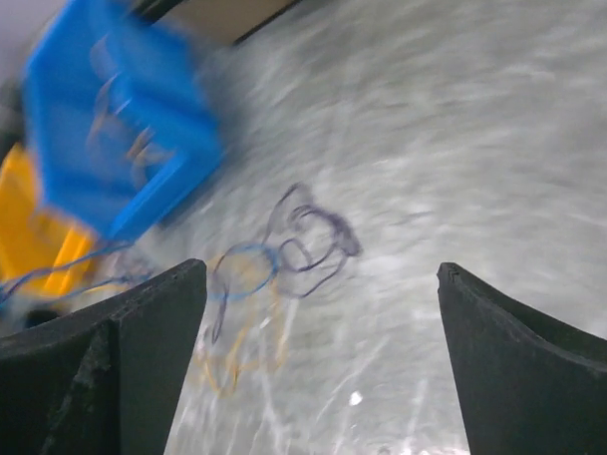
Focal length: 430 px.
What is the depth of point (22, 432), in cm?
6.3
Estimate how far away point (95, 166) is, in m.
0.479
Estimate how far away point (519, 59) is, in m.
0.296
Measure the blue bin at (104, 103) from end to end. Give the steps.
Physical span ≈ 23.6 cm
Opposite edges: (57, 207), (177, 34)
Span in the image = √((177 − 57)² + (207 − 34)²) = 211 px
